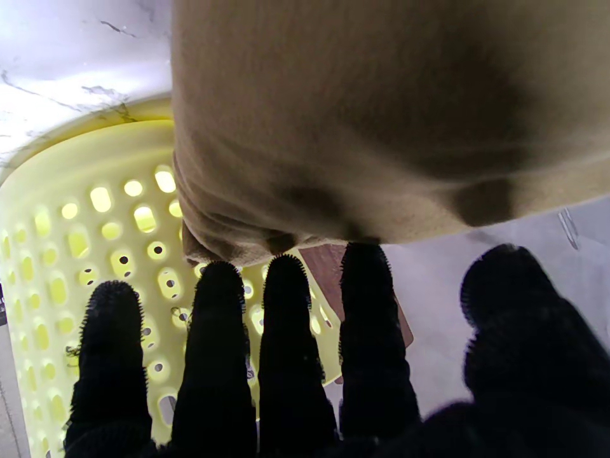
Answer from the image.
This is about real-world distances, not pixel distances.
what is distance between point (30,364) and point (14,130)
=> 11.5 centimeters.
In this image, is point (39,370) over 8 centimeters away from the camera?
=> Yep.
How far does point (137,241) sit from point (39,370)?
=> 8.0 centimeters.
